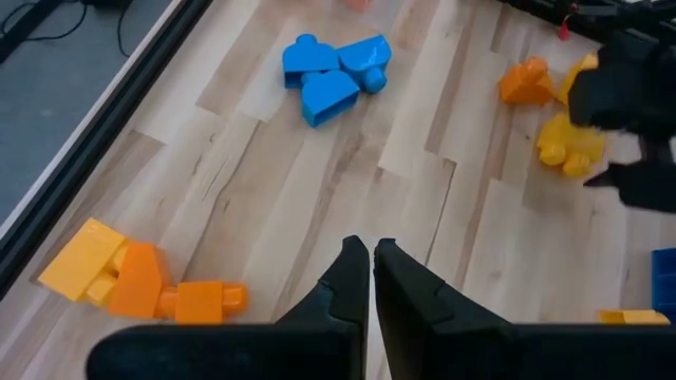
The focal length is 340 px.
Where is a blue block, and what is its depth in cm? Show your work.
Pixel: (364, 56)
Edge pixels: (360, 41), (377, 91)
Size in pixels = sqrt((377 - 360)^2 + (91 - 41)^2) = 53 px
Real size ≈ 6.3 cm
Depth = focal length * real size / size in pixels = 340 * 6.3 / 53 = 40.4 cm
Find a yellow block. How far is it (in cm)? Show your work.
Pixel: (80, 273)
Edge pixels: (63, 248), (116, 278)
Size in pixels = sqrt((116 - 63)^2 + (278 - 248)^2) = 61 px
Real size ≈ 5.0 cm
Depth = focal length * real size / size in pixels = 340 * 5.0 / 61 = 27.9 cm
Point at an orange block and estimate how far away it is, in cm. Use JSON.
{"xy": [526, 84], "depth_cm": 41.6}
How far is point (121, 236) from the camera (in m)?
0.31
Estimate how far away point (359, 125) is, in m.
0.41
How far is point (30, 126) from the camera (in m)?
1.19
